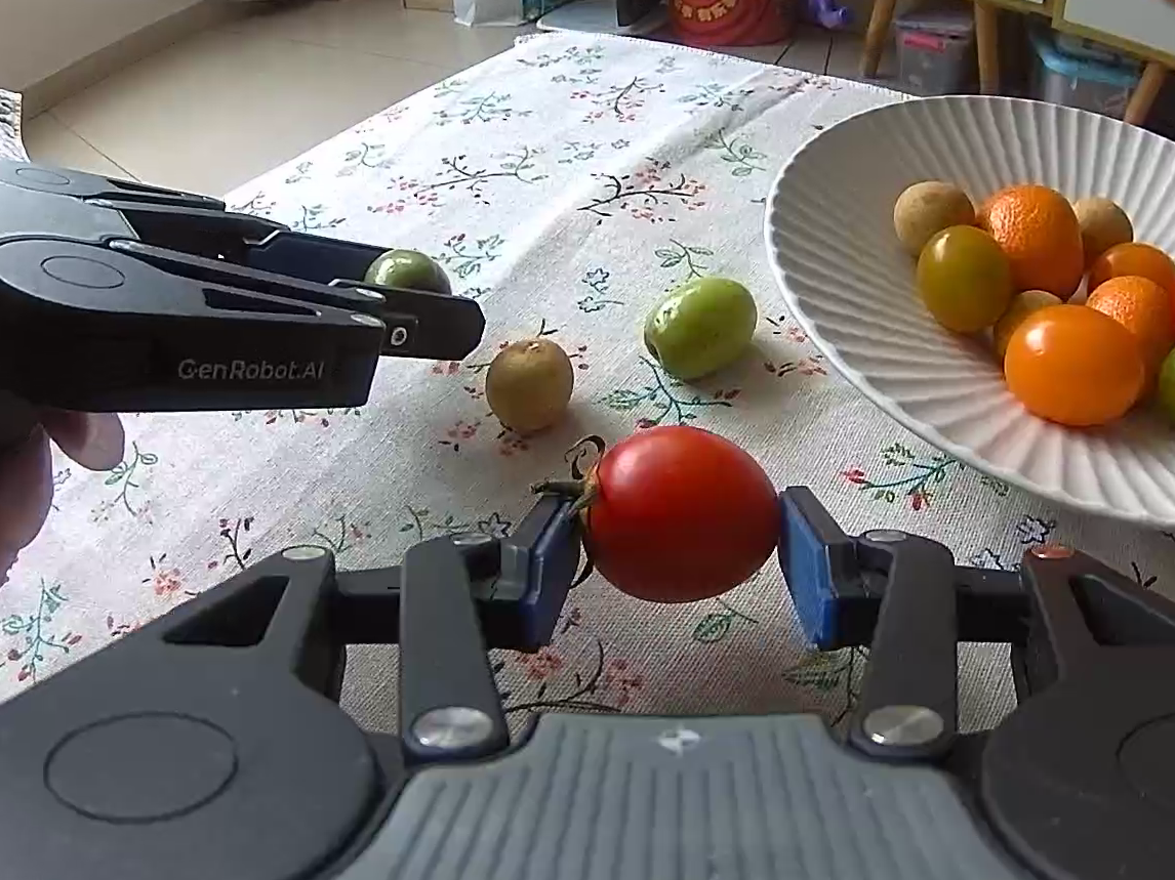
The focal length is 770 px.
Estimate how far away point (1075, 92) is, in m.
1.021
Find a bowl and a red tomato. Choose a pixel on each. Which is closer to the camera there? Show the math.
Bowl: pixel (848, 206), depth ≈ 23.8 cm
Red tomato: pixel (681, 513), depth ≈ 12.2 cm
Comparison: 12.2 < 23.8
Closer to the camera: red tomato
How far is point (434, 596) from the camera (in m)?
0.080
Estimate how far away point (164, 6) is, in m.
1.727
